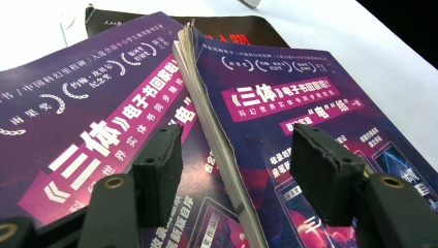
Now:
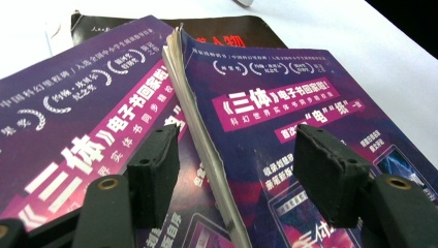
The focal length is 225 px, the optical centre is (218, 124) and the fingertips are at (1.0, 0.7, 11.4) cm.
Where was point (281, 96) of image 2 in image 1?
[285, 92]
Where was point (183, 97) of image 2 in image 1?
[194, 89]
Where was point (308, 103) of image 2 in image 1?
[310, 100]
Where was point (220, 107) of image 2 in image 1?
[229, 100]
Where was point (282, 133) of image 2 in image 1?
[287, 126]
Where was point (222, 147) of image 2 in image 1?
[231, 136]
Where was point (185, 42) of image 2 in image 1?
[196, 38]
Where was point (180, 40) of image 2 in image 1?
[191, 35]
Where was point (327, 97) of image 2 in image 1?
[329, 95]
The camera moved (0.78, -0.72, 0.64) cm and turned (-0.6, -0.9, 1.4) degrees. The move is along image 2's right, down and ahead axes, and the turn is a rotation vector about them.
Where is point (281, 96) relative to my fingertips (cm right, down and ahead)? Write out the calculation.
Match in image 1: (285, 92)
Lens distortion: small
Corrected for the turn = (285, 92) rotated by (0.6, 0.9, -1.4) degrees = (288, 88)
Shift in y = 88 − 96 = -8 px, too small to triangulate
Estimated depth ≈ 17.0 cm
Right of the camera = (x − centre x) × depth / focal length = (281 − 218) × 17.0 / 225 = 4.8 cm
Down from the camera = (y − centre y) × depth / focal length = (96 − 124) × 17.0 / 225 = -2.1 cm
From the fingertips = (right, down, depth) − fingertips = (4.8, -2.1, 17.0) − (1.0, 0.7, 11.4) = (3.8, -2.8, 5.6) cm
Between the fingers? no
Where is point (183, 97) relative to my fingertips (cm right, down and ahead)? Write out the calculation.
Match in image 1: (194, 89)
Lens distortion: small
Corrected for the turn = (194, 89) rotated by (0.6, 0.9, -1.4) degrees = (197, 87)
Shift in x = 197 − 183 = 14 px
Pixels from centre = 197 − 218 = -21 px
Depth = (focal length × move right − pixels from centre × move ahead) / shift = (225 × 0.78 − (-21) × 0.64) / 14 = (175.5 − (-13.44)) / 14 = 188.94 / 14 = 13.5 cm
Right of the camera = (x − centre x) × depth / focal length = (183 − 218) × 13.5 / 225 = -2.1 cm
Down from the camera = (y − centre y) × depth / focal length = (97 − 124) × 13.5 / 225 = -1.6 cm
From the fingertips = (right, down, depth) − fingertips = (-2.1, -1.6, 13.5) − (1.0, 0.7, 11.4) = (-3.1, -2.3, 2.1) cm
Between the fingers? no
